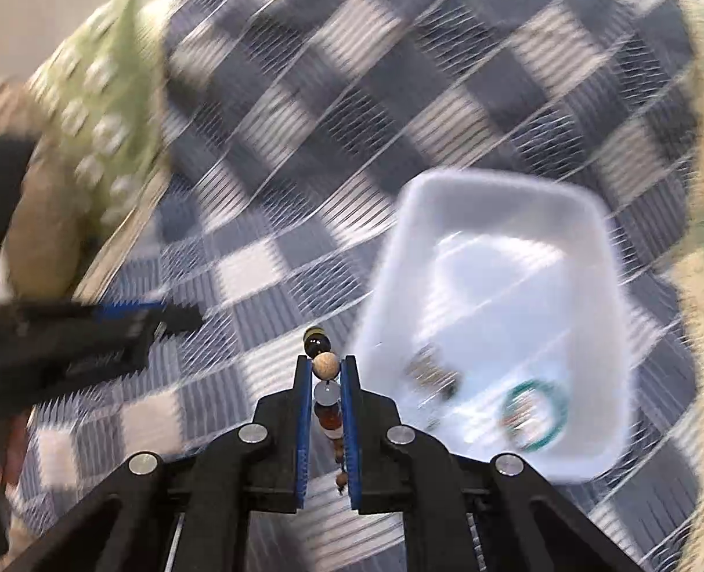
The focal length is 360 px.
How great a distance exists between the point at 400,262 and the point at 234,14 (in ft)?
1.144

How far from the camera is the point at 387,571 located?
0.196 meters

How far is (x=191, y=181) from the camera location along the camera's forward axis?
0.461 m

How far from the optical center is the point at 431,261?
372mm

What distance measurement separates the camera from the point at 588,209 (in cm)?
29.8

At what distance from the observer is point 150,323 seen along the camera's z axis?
142 mm

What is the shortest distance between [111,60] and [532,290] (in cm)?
56.3

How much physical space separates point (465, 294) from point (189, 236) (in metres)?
0.371

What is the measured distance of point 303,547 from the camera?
0.214 meters

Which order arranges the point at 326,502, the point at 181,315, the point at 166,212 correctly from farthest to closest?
the point at 166,212, the point at 326,502, the point at 181,315

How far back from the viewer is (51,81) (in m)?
0.306

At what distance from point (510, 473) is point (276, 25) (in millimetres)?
431

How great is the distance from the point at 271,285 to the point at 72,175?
33.7cm

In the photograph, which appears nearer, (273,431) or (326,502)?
(273,431)

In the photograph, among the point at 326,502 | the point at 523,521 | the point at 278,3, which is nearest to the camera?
the point at 523,521

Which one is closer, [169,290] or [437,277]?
[437,277]

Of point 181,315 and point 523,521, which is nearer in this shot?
point 523,521

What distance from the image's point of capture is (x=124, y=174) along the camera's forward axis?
38.4 centimetres

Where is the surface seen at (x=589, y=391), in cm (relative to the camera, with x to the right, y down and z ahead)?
(18.8, 8.3, 22.8)

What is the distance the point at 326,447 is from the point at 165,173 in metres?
0.419

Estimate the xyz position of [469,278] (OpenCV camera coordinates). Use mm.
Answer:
(121, -7, 353)

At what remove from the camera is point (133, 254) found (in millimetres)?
427

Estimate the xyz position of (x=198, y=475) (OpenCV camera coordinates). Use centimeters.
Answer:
(-3.1, 4.0, 6.1)
